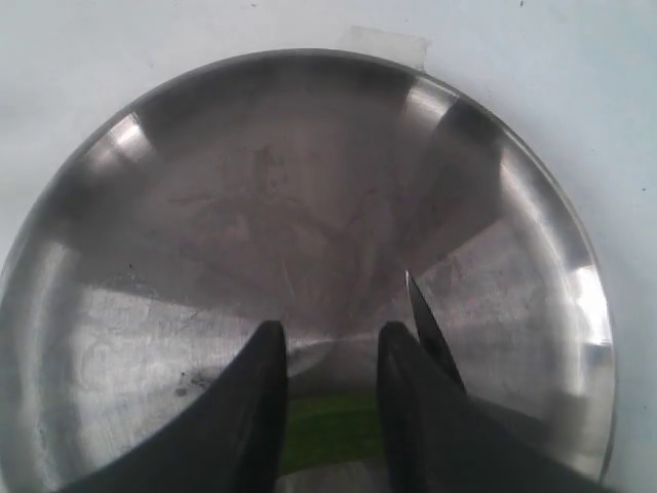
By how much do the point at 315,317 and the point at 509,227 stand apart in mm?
106

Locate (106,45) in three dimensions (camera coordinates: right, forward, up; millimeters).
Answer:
(-97, 225, 79)

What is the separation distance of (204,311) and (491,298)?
130 millimetres

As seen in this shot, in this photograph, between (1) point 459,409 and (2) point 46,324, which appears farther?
(2) point 46,324

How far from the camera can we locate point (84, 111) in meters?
0.22

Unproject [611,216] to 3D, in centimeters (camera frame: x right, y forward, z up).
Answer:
(14.9, 26.7, 0.4)

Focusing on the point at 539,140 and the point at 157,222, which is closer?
the point at 157,222

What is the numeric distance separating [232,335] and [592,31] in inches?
10.31

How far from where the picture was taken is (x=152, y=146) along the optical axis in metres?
0.21

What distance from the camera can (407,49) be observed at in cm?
26.1

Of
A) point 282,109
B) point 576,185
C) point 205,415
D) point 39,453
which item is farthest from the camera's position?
point 576,185

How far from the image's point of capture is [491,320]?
0.23 metres

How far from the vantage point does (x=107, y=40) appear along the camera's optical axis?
226mm

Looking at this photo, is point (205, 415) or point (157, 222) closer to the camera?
point (205, 415)

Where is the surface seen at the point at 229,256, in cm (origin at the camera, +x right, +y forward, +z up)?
(-4.1, 21.2, -1.4)

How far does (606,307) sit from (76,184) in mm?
247

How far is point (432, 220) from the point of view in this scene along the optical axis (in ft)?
0.78

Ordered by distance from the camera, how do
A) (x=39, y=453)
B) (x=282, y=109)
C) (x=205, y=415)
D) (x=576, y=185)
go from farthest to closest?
(x=576, y=185)
(x=282, y=109)
(x=39, y=453)
(x=205, y=415)

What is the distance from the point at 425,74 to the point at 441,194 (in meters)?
0.06

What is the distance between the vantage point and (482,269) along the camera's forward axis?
0.24 m

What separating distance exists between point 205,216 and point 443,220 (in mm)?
110

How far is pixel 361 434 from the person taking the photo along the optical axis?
18.7 cm

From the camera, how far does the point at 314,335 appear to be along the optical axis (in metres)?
0.21
